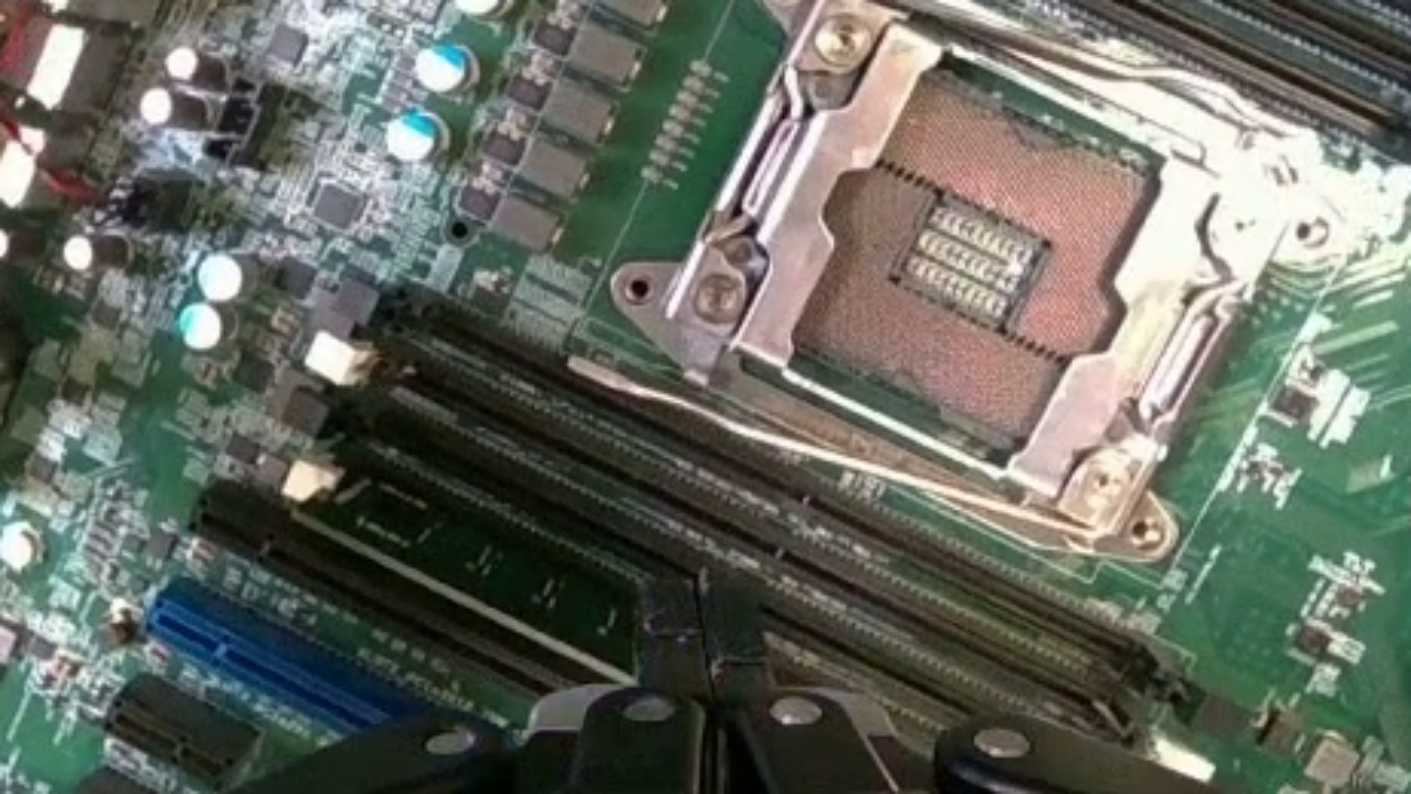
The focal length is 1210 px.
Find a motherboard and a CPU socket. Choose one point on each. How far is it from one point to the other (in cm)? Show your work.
Motherboard: pixel (795, 105), depth ≈ 19.5 cm
CPU socket: pixel (984, 248), depth ≈ 19.7 cm
Difference across the image ≈ 3.9 cm
Depth difference = 19.7 − 19.5 = 0.2 cm
Total distance = √(difference across the image² + depth difference²) = √(3.9² + 0.2²) = 3.9 cm
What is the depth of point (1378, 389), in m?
0.193
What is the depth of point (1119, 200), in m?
0.193
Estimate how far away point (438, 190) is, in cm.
20.7
